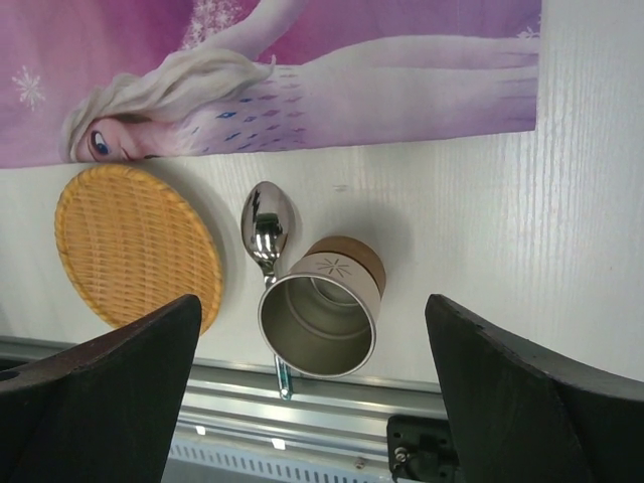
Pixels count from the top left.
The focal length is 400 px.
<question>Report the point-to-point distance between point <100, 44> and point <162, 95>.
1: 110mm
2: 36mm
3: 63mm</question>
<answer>3: 63mm</answer>
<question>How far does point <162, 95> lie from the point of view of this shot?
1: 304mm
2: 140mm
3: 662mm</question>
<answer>1: 304mm</answer>
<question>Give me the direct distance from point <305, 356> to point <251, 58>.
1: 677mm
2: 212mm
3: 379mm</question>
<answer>2: 212mm</answer>
